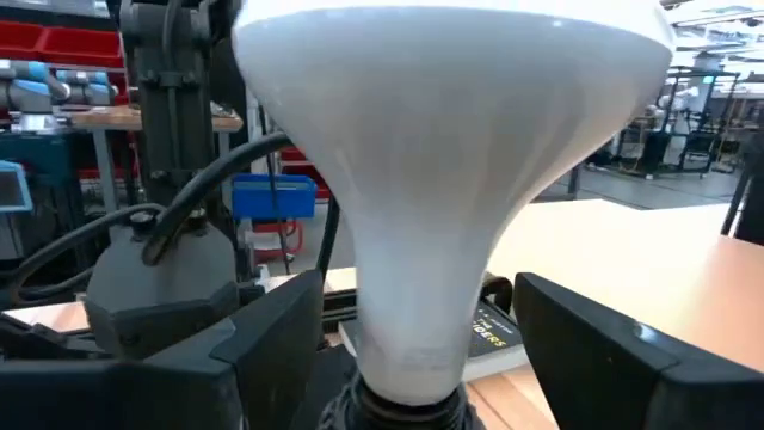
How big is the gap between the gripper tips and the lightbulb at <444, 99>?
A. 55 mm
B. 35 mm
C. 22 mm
A
